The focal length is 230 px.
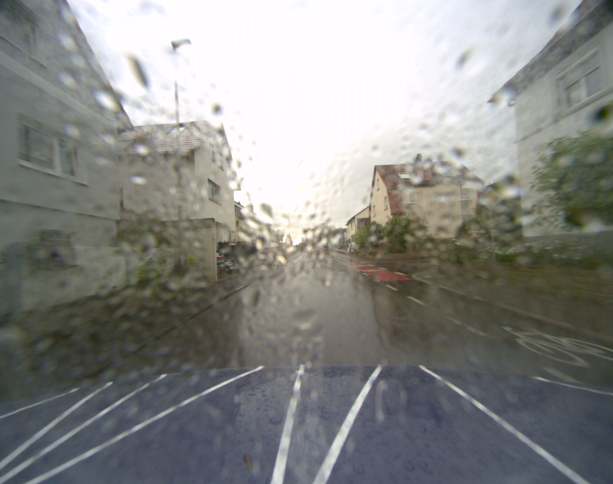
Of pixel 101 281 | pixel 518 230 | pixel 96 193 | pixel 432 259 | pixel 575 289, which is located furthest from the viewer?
pixel 432 259

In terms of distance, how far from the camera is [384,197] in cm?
2634

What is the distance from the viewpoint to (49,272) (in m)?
3.63

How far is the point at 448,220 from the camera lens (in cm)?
2331

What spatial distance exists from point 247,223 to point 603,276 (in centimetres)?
3116

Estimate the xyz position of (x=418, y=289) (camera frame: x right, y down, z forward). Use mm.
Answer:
(11193, 4800, 23203)

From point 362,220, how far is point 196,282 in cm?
4215

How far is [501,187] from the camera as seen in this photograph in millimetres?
37494

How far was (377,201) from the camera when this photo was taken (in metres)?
29.0

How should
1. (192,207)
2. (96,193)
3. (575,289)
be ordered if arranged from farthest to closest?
(192,207) → (96,193) → (575,289)

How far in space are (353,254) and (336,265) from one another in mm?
27372

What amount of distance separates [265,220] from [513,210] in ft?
131

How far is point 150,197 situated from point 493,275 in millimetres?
16230

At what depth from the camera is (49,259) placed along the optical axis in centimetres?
369

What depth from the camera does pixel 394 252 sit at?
2044cm

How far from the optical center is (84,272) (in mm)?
4419

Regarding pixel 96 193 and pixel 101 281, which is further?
pixel 96 193

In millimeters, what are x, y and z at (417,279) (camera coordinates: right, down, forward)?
(4875, 1645, 10173)

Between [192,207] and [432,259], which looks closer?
[192,207]

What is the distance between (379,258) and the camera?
21.6 meters

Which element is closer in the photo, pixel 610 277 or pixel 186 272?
pixel 610 277

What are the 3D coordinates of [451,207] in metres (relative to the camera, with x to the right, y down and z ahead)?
(14.42, -3.37, 23.34)

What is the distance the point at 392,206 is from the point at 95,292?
23.5 metres
